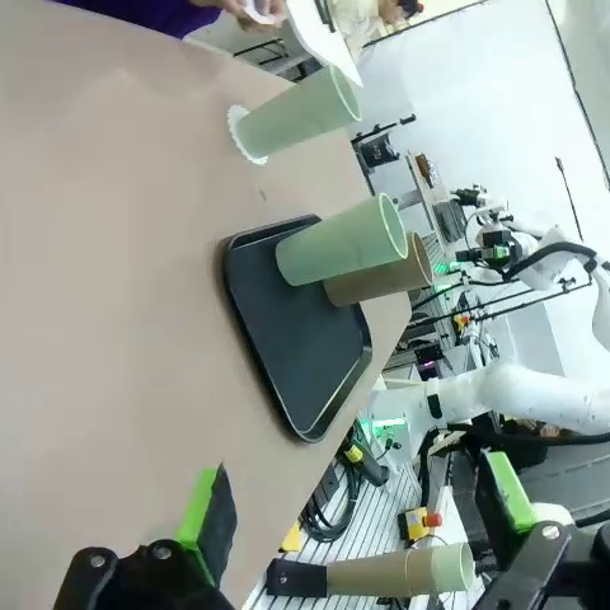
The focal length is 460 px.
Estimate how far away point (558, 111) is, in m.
3.08
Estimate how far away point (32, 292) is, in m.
0.26
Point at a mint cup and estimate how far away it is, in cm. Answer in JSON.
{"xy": [361, 238], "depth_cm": 54.2}
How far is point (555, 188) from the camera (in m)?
3.28
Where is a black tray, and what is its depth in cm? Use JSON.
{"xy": [310, 346], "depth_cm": 61.5}
